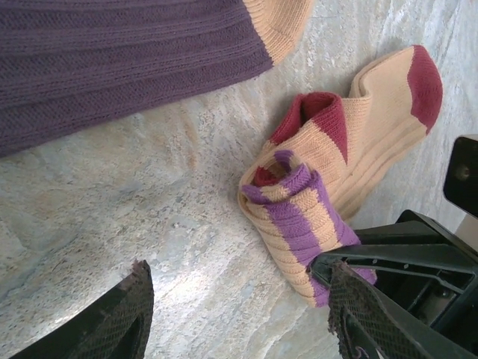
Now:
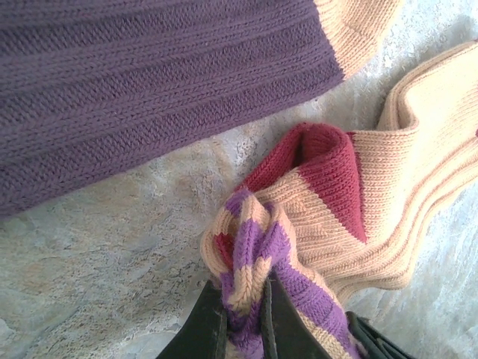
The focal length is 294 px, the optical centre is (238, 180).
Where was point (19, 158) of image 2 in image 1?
[44, 98]
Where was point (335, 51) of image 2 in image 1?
[265, 45]
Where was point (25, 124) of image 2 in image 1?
[49, 75]
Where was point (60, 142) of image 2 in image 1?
[73, 90]
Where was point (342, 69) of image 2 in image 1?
[271, 57]
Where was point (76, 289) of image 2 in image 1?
[76, 218]
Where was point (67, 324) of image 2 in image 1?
[68, 248]
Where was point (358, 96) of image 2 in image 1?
[290, 86]
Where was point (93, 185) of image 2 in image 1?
[91, 134]
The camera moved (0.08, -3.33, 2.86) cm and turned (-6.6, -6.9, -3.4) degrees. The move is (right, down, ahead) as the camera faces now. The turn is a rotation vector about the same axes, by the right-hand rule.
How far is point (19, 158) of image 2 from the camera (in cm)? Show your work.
Match in image 1: (44, 98)
Lens distortion: small
With the camera's turn undone = (44, 98) rotated by (6.6, 6.9, 3.4) degrees = (91, 57)
Shift in y = 57 - 158 = -101 px
Pixels from centre = 57 - 180 = -123 px
Depth = (focal length * move down - pixels from centre * move ahead) / shift = (294 * (-3.33) - (-123) * 2.86) / (-101) = (-979.02 - (-351.78)) / (-101) = -627.24 / (-101) = 6.2 cm
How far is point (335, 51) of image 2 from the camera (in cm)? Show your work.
Match in image 1: (265, 45)
Lens distortion: small
With the camera's turn undone = (265, 45) rotated by (6.6, 6.9, 3.4) degrees = (314, 1)
Shift in y = 1 - 51 = -50 px
Pixels from centre = 1 - 180 = -179 px
Depth = (focal length * move down - pixels from centre * move ahead) / shift = (294 * (-3.33) - (-179) * 2.86) / (-50) = (-979.02 - (-511.94)) / (-50) = -467.08 / (-50) = 9.3 cm
